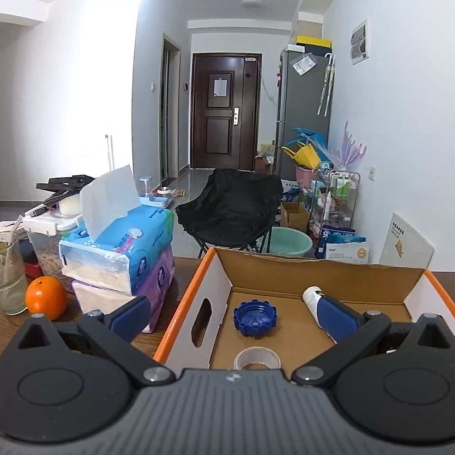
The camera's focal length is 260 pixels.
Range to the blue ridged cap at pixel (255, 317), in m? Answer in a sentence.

The distance between the lens and the blue ridged cap at pixel (255, 317) is 0.305 m.

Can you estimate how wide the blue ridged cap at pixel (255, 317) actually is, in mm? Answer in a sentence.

The estimated width of the blue ridged cap at pixel (255, 317) is 53 mm.

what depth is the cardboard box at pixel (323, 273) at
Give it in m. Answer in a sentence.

The cardboard box at pixel (323, 273) lies at roughly 0.345 m from the camera.

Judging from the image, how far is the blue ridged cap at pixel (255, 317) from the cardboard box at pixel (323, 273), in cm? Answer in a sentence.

The distance of the blue ridged cap at pixel (255, 317) from the cardboard box at pixel (323, 273) is about 11.6 cm.

